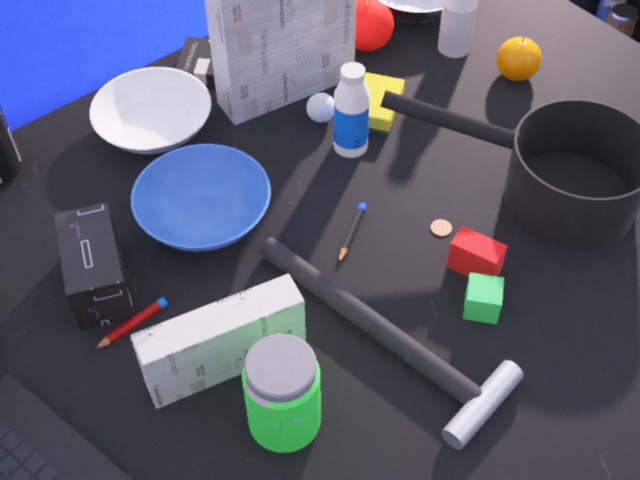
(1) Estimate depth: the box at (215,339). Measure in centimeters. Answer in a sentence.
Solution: Its depth is about 88 centimetres.
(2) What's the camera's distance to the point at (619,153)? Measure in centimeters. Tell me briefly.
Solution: Close to 111 centimetres.
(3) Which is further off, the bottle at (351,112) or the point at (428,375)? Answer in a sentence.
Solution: I'd go with the bottle at (351,112).
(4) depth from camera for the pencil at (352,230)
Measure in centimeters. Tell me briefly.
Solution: 107 centimetres, roughly.
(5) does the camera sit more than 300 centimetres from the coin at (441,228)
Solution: no
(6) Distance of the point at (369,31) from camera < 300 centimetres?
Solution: yes
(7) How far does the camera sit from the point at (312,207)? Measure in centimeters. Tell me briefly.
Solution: 110 centimetres.
